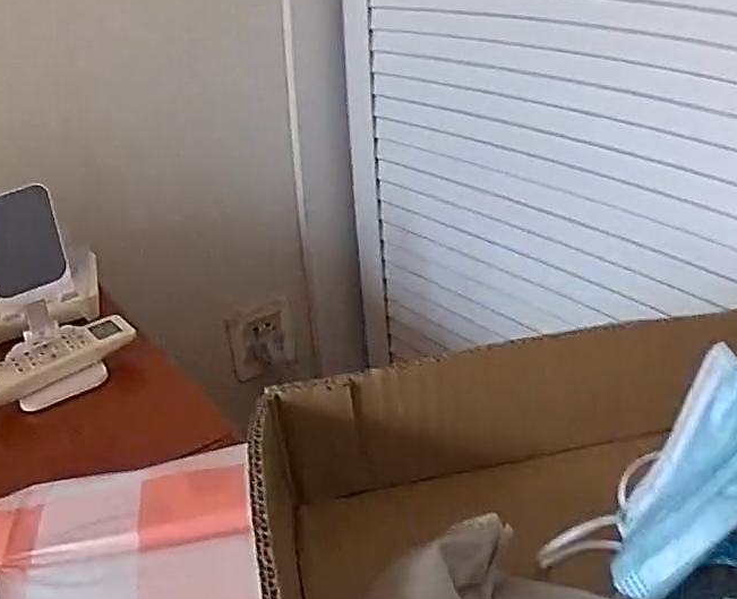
Q: Which object, pixel (418, 211) or pixel (454, 513), has more distance to the camera?
A: pixel (418, 211)
B: pixel (454, 513)
A: A: pixel (418, 211)
Q: Tell me: pixel (204, 592) or pixel (330, 174), which is nearer the camera?
A: pixel (330, 174)
B: pixel (204, 592)
A: B: pixel (204, 592)
Q: Find the real distance, not the image one, between pixel (418, 211) and pixel (204, 592).
A: 64.1 cm
B: 118.5 cm
C: 18.7 cm
D: 34.7 cm
A: A: 64.1 cm
Q: distance from camera to pixel (109, 187)?
A: 89.0 cm
B: 54.6 cm
A: A: 89.0 cm
Q: Give the depth of pixel (662, 37) relative to the camera.
A: 28.8 cm
B: 58.7 cm
A: B: 58.7 cm
Q: Depth estimate for pixel (705, 74), please.
A: 80.3 cm
B: 114.3 cm
C: 56.5 cm
D: 162.7 cm
A: C: 56.5 cm
Q: From pixel (454, 513), how far is pixel (662, 37)?
A: 41.2 cm
B: 85.5 cm
C: 9.6 cm
D: 19.9 cm
A: A: 41.2 cm
